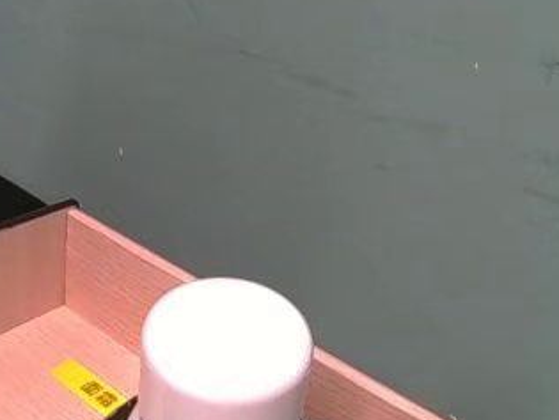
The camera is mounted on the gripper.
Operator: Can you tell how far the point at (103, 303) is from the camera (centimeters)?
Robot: 31.3
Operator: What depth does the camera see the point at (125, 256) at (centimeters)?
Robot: 29.4
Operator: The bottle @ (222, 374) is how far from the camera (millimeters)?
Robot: 125
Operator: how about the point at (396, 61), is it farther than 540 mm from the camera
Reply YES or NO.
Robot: NO.
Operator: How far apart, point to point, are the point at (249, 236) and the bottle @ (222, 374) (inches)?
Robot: 13.7
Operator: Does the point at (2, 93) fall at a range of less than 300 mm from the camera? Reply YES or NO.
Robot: NO.
